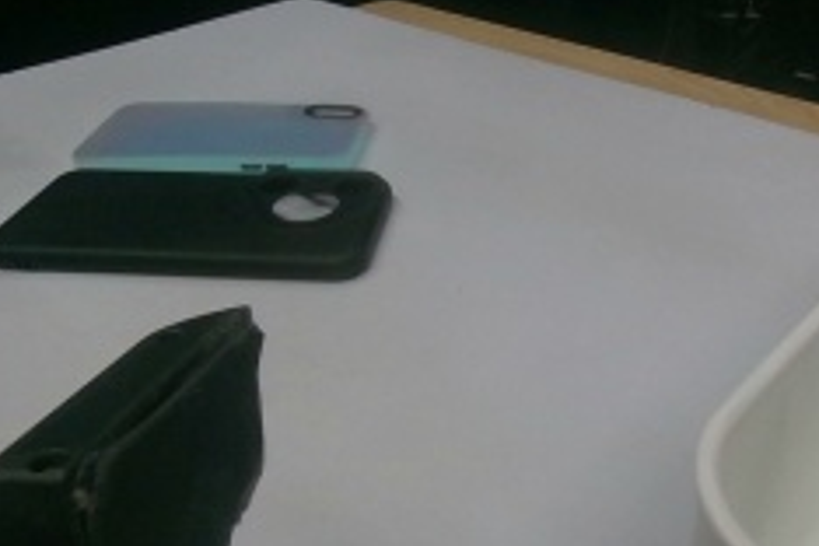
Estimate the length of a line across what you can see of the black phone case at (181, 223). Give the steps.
Real span ≈ 16.4 cm
Edge pixels: (9, 221), (383, 226)
Span in pixels = √((383 − 9)² + (226 − 221)²) = 374 px
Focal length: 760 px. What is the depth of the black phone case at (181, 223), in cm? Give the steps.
Depth = focal length × real span / span in pixels = 760 × 16.4 / 374 = 33.3 cm
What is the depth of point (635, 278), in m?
0.308
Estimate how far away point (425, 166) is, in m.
0.393
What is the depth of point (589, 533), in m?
0.208
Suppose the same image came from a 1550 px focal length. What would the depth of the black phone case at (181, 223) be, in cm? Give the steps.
Depth = focal length × real span / span in pixels = 1550 × 16.4 / 374 = 68.0 cm
